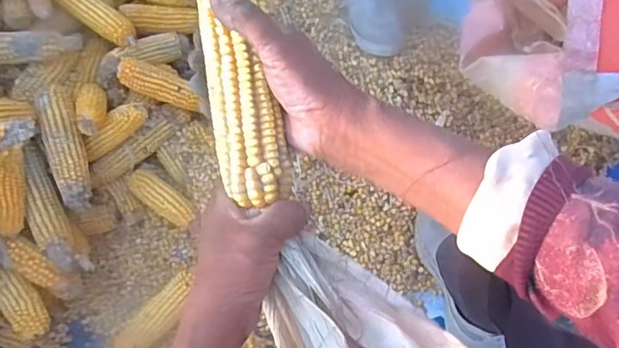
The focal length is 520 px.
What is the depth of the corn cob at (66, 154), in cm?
72.6
